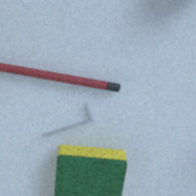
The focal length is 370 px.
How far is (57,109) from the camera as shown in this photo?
1.245ft

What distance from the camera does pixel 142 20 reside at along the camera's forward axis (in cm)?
34.6

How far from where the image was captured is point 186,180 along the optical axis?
1.381ft

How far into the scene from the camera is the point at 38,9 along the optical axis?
33.8 cm

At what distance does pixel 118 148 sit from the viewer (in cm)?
40.1

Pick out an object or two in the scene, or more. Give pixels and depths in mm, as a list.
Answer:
- hex key (74, 125): 384 mm
- pen (56, 77): 356 mm
- sponge (88, 192): 391 mm

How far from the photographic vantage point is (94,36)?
0.350m

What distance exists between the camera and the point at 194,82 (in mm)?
372

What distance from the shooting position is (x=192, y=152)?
1.330ft
